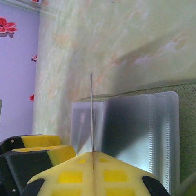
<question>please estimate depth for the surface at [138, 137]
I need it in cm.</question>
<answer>About 10.3 cm.</answer>
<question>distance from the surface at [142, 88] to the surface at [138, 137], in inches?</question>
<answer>I'd say 1.4 in.</answer>
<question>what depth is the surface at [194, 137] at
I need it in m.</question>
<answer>About 0.083 m from the camera.</answer>
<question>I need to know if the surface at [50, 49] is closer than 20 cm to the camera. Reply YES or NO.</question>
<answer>NO</answer>
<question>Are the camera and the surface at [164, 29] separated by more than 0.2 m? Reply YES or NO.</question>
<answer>NO</answer>
